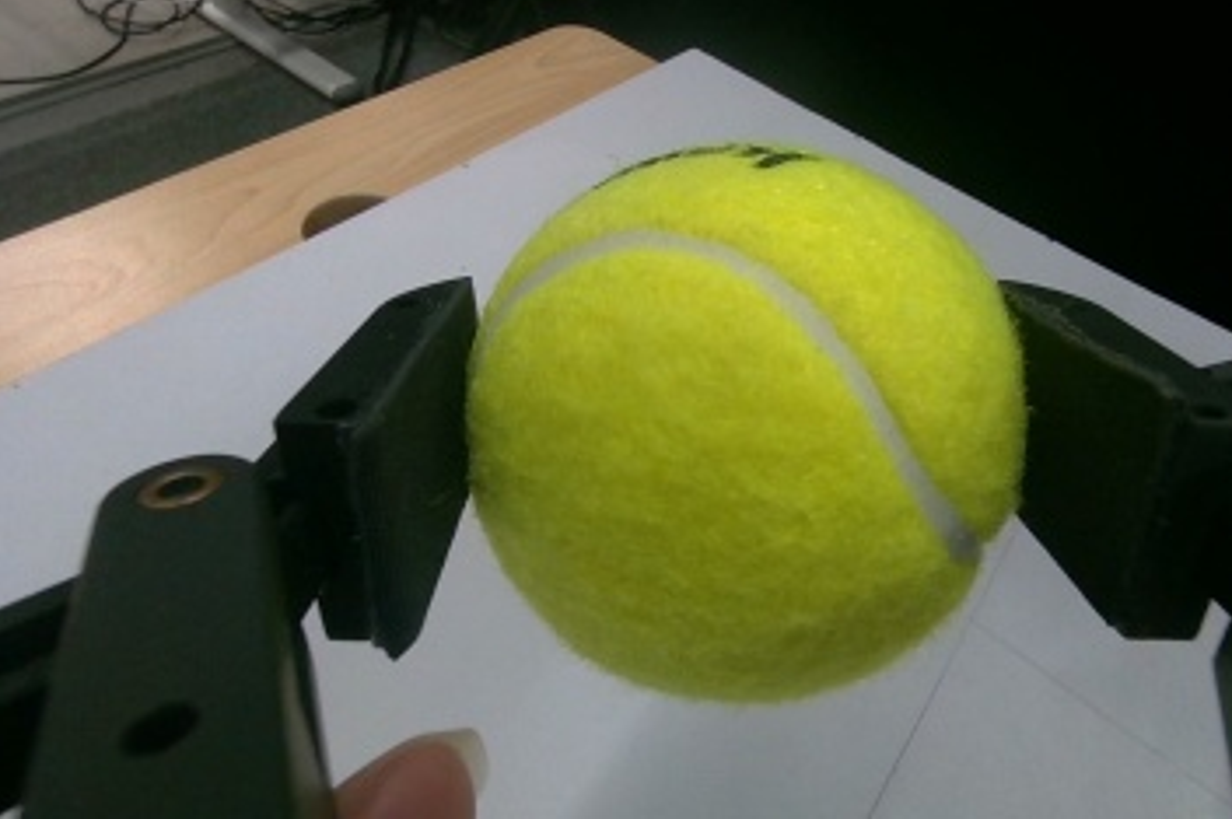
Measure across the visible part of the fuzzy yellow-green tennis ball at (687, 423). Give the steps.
Real span ≈ 6.8 cm
Endpoints: (470, 423), (1023, 423)
Span in pixels = 1023 − 470 = 553 px
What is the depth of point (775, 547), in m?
0.080
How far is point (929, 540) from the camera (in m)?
0.084
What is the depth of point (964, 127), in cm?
89.1
